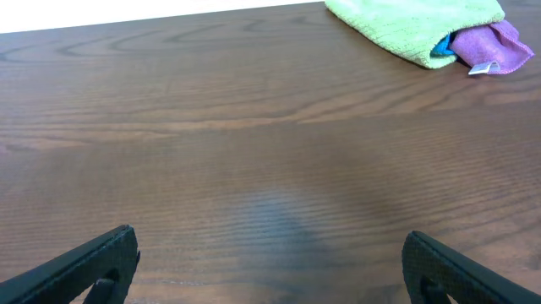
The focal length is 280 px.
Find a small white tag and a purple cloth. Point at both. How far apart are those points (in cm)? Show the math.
Small white tag: at (483, 67), depth: about 33.2 cm
Purple cloth: at (485, 43), depth: about 34.3 cm
Offset across the image: about 3.6 cm
Depth offset = 34.3 - 33.2 = 1.1 cm
Distance = sqrt(offset across the image^2 + depth offset^2) = sqrt(3.6^2 + 1.1^2) = 3.8 cm
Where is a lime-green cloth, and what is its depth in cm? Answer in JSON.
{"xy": [407, 24], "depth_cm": 37.7}
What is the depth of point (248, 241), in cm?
23.0
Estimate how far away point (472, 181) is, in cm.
25.3
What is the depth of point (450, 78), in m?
0.36
